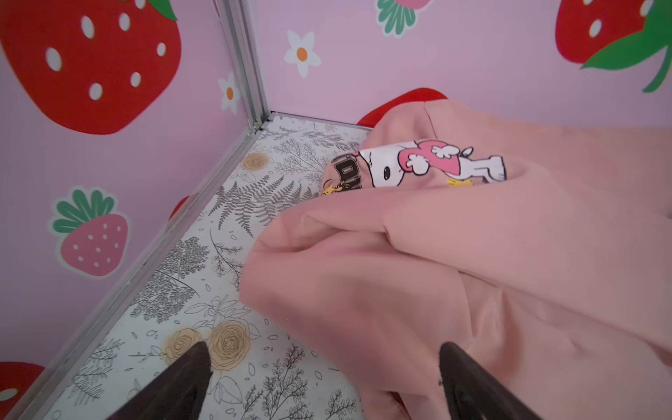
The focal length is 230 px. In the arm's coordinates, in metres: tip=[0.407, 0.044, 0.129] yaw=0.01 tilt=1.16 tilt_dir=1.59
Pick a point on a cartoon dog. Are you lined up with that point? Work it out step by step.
Cartoon dog: at (393, 159)
Going straight down, the gripper lands at: (329, 394)
Gap right in the image ≈ 0.073 m
Gap up in the image ≈ 0.181 m
Image right, in the arm's axes = (cos(yaw), sin(yaw)) = (cos(0.01), sin(0.01)) = (1.000, 0.010)
Image up, in the arm's axes = (-sin(yaw), cos(yaw)) = (-0.010, 1.000)
Move = gap right × image right + gap up × image up = 0.073 × (1.000, 0.010) + 0.181 × (-0.010, 1.000) = (0.071, 0.182) m
Target = tip + move = (0.407, 0.044) + (0.071, 0.182) = (0.478, 0.226) m
Distance to move = √(0.071² + 0.182²) = 0.195 m
Lined up (within 0.02 m)? 0.195 ≥ 0.02, so no
